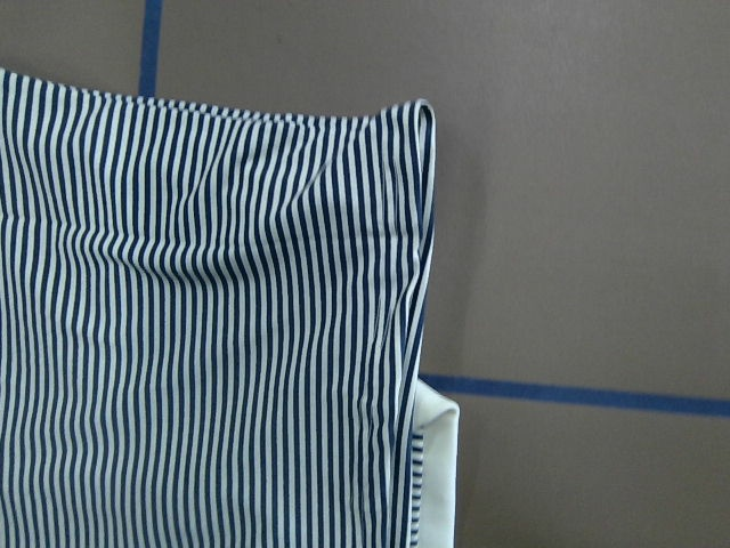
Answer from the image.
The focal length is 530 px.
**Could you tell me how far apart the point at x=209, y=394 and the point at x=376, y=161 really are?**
~15.8cm

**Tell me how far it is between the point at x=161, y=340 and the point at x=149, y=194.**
~8.2cm

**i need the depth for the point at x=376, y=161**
~27.5cm

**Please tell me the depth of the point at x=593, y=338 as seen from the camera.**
~28.6cm

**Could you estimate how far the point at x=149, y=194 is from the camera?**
~29.1cm

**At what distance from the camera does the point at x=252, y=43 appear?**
~29.3cm

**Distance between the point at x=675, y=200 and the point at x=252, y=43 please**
~24.7cm

